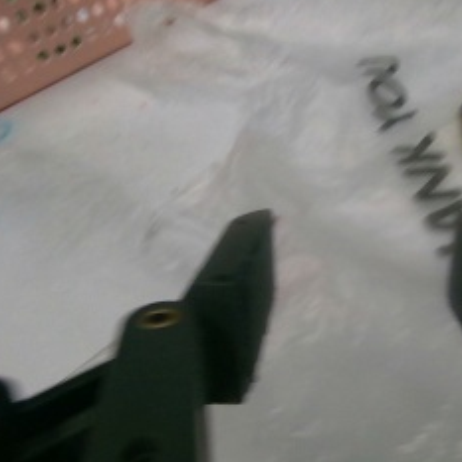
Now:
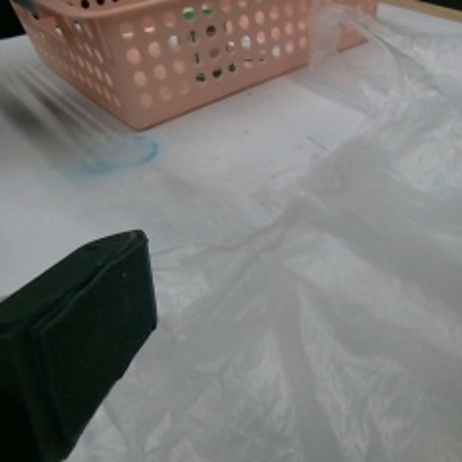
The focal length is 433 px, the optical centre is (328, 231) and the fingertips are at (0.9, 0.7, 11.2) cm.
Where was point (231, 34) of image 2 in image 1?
[63, 9]
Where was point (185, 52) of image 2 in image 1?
[18, 32]
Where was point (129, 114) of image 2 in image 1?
out of view
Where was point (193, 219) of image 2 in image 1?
[42, 181]
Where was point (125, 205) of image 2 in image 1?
out of view
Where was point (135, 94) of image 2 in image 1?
out of view
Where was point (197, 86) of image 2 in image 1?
[42, 63]
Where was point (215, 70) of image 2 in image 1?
[57, 45]
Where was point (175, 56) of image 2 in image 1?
[8, 37]
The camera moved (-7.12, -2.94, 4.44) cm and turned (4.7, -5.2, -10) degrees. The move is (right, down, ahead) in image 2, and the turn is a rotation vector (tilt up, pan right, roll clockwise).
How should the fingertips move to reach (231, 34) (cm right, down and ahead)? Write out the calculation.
Match in image 1: (63, 9)
Lens distortion: small
With the camera's turn undone = (63, 9) rotated by (-4.7, 5.2, 10) degrees = (159, 25)
Parallax in x = 159 - 231 = -72 px
Pixels from centre = 159 - 328 = -169 px
Depth = (focal length * move right - pixels from centre * move ahead) / parallax = (433 * (-7.12) - (-169) * 4.44) / (-72) = (-3082.96 - (-750.36)) / (-72) = -2332.6 / (-72) = 32.4 cm
Right of the camera ≈ -7.3 cm
Down from the camera ≈ -14.9 cm
From the fingertips = (right, down, depth) - fingertips = (-7.3, -14.9, 32.4) - (0.9, 0.7, 11.2) = (-8.2, -15.6, 21.2) cm
Would closing now pinch that exact spot? no
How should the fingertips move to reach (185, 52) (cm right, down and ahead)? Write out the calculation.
Match in image 1: (18, 32)
Lens distortion: small
With the camera's turn undone = (18, 32) rotated by (-4.7, 5.2, 10) degrees = (115, 40)
Parallax in x = 115 - 185 = -70 px
Pixels from centre = 115 - 328 = -213 px
Depth = (focal length * move right - pixels from centre * move ahead) / parallax = (433 * (-7.12) - (-213) * 4.44) / (-70) = (-3082.96 - (-945.72)) / (-70) = -2137.24 / (-70) = 30.5 cm
Right of the camera = (x - centre x) * depth / focal length = (185 - 328) * 30.5 / 433 = -10.1 cm
Down from the camera = (y - centre y) * depth / focal length = (52 - 231) * 30.5 / 433 = -12.6 cm
From the fingertips = (right, down, depth) - fingertips = (-10.1, -12.6, 30.5) - (0.9, 0.7, 11.2) = (-11.0, -13.3, 19.3) cm
Would closing now pinch that exact spot? no
